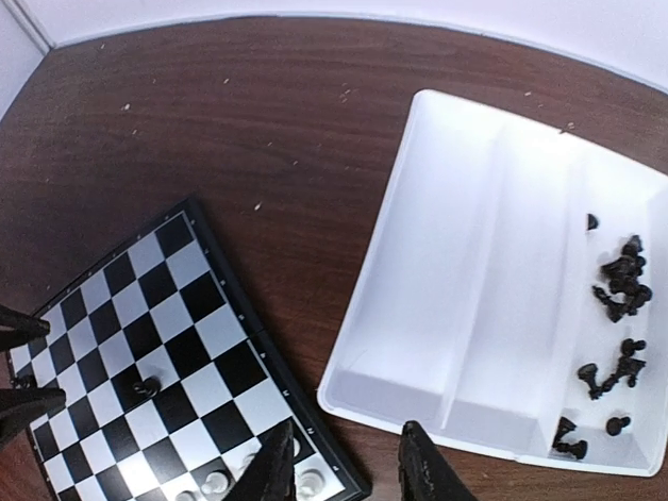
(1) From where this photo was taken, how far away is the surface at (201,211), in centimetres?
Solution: Somewhere near 31.3 centimetres.
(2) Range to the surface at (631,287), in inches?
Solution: 9.2 inches.
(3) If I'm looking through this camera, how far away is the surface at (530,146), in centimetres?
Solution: Close to 29.3 centimetres.
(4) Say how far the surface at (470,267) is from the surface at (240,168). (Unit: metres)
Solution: 0.222 metres or so.
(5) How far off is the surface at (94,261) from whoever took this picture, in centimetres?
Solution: Looks like 30.7 centimetres.
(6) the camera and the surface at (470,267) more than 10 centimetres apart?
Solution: Yes
